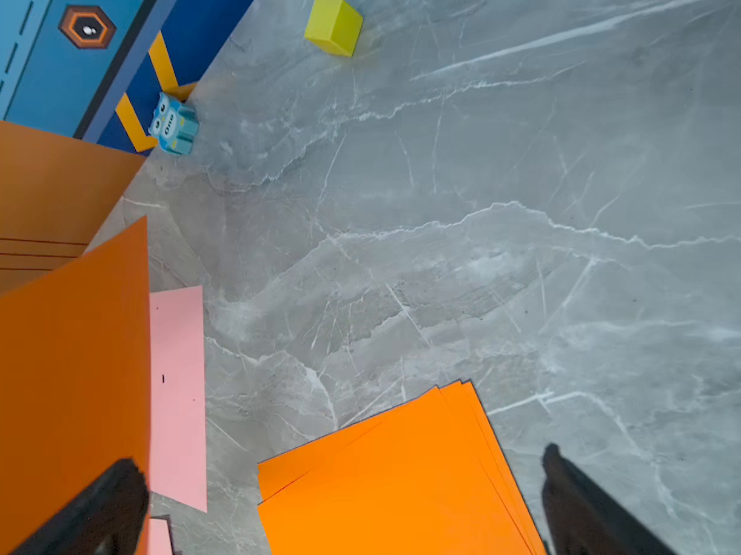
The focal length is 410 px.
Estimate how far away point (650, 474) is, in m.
0.199
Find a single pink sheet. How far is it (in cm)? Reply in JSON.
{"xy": [178, 383], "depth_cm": 44.8}
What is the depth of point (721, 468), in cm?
18.4
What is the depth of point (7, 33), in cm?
36.7
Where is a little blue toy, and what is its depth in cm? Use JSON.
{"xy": [173, 125], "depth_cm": 45.5}
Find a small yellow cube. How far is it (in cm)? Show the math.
Pixel: (335, 25)
Endpoints: (309, 18), (360, 33)
Apparent size = sqrt((360 - 309)^2 + (33 - 18)^2) = 53 px
True size: about 4.0 cm
Depth = focal length * true size / apparent size = 410 * 4.0 / 53 = 30.9 cm
